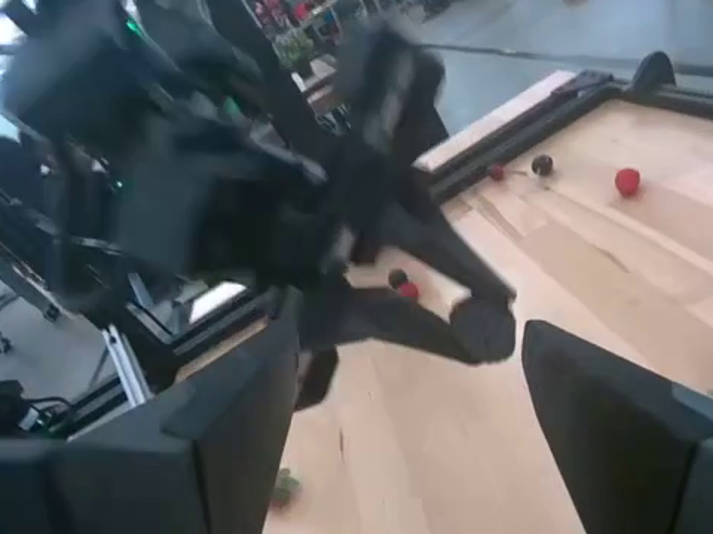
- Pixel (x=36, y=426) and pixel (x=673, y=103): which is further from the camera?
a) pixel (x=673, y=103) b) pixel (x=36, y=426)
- b
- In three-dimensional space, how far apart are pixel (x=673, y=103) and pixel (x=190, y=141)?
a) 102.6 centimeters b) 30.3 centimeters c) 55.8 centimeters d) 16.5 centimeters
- c
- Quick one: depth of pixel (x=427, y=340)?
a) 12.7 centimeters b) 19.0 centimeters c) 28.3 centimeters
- b
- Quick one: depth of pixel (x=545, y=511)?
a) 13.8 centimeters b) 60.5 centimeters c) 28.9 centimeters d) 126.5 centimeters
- c
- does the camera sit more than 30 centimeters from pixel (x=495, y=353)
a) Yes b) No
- b
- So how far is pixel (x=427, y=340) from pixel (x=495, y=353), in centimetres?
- 2.8 centimeters
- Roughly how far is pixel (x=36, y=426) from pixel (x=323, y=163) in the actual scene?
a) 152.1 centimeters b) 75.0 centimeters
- b
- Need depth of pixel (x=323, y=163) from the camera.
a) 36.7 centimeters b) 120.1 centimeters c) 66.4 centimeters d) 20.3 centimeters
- d
